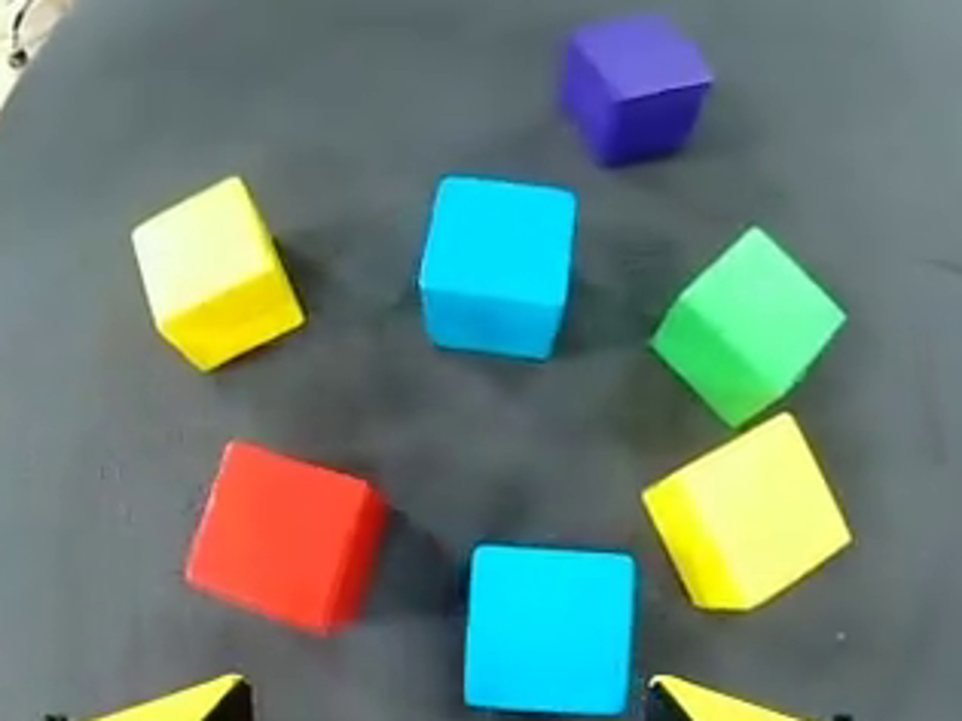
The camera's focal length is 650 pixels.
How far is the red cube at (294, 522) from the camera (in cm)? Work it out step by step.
True size ≈ 3.0 cm
Opposite edges: (264, 614), (314, 463)
Apparent size = √((314 − 264)² + (614 − 463)²) = 159 px
Distance = focal length × true size ÷ apparent size = 650 × 3.0 ÷ 159 = 12.3 cm
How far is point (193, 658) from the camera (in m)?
0.140
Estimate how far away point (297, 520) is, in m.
0.116
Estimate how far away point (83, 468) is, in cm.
15.1
